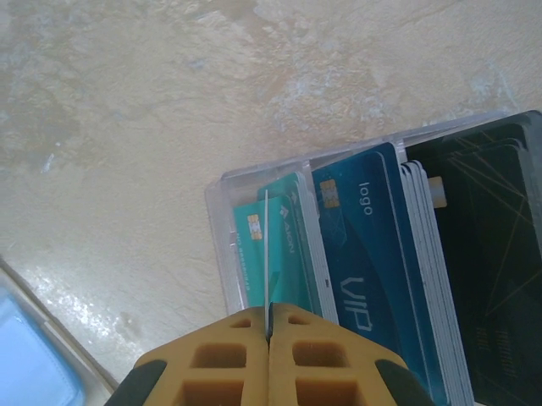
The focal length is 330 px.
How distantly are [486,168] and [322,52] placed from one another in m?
0.11

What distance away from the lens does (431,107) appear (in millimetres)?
171

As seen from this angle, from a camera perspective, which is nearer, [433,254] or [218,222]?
[433,254]

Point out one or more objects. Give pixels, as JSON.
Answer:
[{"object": "clear tray", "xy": [218, 222]}, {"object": "credit card", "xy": [267, 255]}]

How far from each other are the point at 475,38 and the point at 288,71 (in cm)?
9.8

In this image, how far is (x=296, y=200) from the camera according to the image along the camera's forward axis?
120 mm

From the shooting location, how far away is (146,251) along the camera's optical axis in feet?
0.58

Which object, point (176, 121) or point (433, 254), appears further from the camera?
point (176, 121)

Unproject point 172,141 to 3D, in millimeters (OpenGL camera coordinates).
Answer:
(-52, 32, -179)

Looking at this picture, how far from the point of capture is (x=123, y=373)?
0.582 ft

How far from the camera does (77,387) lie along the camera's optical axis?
17.6 cm

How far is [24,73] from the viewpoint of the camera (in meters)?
0.18

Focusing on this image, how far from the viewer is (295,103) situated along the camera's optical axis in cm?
17.5

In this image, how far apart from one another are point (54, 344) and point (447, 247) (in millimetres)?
199

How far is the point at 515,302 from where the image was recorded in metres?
0.10

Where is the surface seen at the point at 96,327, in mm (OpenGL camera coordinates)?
(-93, -69, -179)

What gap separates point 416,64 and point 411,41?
0.042 ft
